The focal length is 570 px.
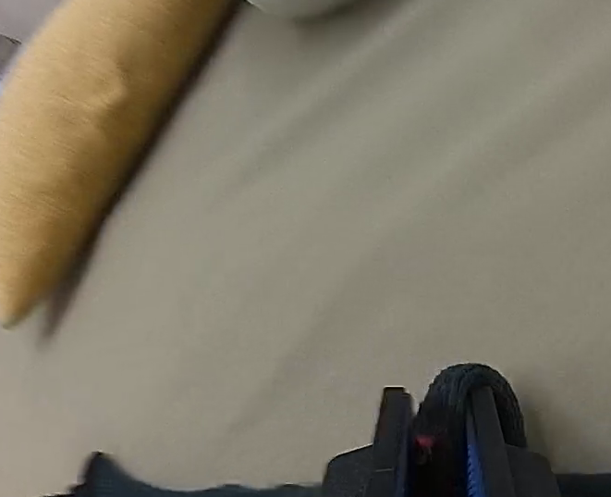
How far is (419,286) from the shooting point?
0.500 ft

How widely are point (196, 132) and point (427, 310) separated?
0.734 feet

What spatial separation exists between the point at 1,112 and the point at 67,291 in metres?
0.19

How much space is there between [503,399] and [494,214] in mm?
55

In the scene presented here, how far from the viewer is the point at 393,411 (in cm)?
10.7

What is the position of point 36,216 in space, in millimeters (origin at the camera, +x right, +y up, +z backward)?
(-212, 26, -413)

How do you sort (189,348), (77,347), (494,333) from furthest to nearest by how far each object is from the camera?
(77,347), (189,348), (494,333)

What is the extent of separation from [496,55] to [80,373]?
277 mm

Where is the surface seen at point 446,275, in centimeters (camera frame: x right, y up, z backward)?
(3.7, -0.7, -14.7)

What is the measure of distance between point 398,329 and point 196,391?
0.315 ft

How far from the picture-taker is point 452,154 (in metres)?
0.16

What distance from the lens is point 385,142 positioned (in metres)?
0.19

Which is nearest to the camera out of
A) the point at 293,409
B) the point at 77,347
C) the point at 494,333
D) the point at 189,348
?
the point at 494,333

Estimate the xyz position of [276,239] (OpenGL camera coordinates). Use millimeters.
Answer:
(-11, 3, -214)

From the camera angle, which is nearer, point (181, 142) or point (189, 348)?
point (189, 348)

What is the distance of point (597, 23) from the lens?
0.469 feet

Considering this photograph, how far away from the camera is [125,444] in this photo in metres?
0.24

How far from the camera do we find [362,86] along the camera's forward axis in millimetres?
216

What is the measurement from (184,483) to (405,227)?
12.2cm

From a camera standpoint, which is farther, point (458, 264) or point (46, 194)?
point (46, 194)

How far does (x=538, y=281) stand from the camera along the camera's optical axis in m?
0.13

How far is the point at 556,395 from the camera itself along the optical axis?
0.362 feet

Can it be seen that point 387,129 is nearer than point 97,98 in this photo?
Yes
